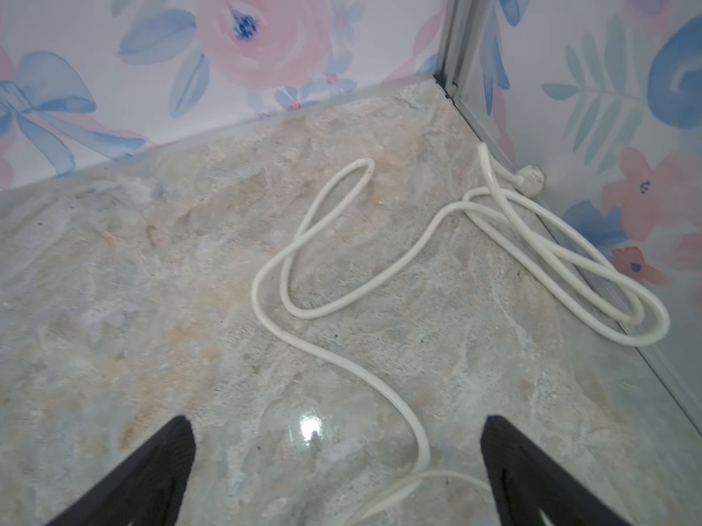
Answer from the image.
Prompt: How far does the spot at (638, 200) lie from the point of view of this shot?
Response: 9.4 in

Prompt: Find the distance between the spot at (98, 76) and the camera.
Response: 12.0 in

Prompt: Give me the range from the camera to the spot at (453, 458).
Response: 8.1 in

Prompt: Distance of the spot at (52, 376) from the lens?
Response: 9.6 in

Prompt: In terms of distance to the camera, which is greater: the spot at (213, 425) or the spot at (534, 486)?
Response: the spot at (213, 425)

